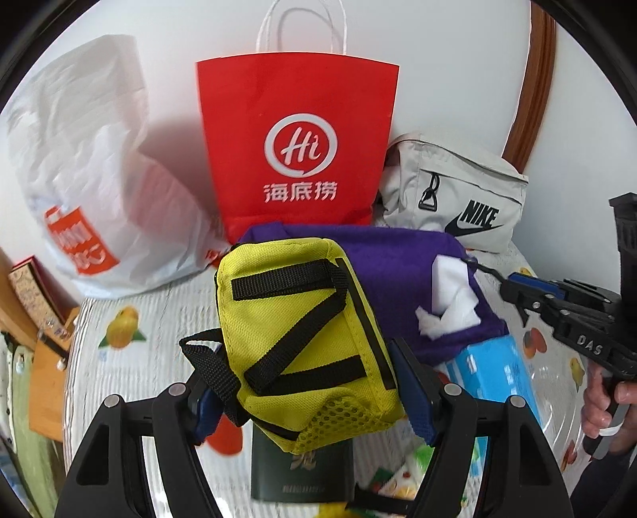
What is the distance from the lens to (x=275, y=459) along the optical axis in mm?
144

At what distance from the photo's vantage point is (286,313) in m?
0.111

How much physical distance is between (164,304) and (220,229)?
14.3cm

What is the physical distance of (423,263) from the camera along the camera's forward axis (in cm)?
36.4

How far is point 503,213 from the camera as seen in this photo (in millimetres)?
354

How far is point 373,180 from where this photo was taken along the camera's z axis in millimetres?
312

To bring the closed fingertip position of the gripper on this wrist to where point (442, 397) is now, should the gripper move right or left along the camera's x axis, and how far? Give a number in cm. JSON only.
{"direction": "right", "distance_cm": 4.5}

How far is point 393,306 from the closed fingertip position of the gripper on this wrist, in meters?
0.210

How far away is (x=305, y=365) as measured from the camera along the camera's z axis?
0.102 meters

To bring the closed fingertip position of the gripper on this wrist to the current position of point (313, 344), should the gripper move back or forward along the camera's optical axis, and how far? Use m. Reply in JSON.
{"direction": "back", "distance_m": 0.023}

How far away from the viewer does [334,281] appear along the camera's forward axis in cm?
12.2

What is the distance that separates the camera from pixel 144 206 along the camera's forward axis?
7.98 inches

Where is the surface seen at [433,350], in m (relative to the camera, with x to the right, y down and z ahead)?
(0.132, 0.081, 0.240)

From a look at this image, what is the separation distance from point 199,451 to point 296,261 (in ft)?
0.735

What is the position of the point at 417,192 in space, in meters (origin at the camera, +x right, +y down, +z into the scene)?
(0.170, -0.139, 0.361)

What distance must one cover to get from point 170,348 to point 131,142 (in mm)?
234

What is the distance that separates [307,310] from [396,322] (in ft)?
0.705

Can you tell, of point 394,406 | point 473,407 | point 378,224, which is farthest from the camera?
point 378,224

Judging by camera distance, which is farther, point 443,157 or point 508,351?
point 443,157

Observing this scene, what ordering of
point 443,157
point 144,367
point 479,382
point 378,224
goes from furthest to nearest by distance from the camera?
point 378,224 → point 443,157 → point 144,367 → point 479,382

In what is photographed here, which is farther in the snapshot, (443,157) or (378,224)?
(378,224)

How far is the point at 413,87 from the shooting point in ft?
1.062

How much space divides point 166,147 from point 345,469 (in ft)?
1.526

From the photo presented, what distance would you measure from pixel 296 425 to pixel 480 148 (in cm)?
53.4

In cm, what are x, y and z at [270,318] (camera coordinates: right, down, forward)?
(-2.0, 1.9, 10.9)

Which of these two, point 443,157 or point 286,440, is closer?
point 286,440

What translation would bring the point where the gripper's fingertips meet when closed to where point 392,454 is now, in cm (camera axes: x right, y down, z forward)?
(8.1, 15.0, 6.7)
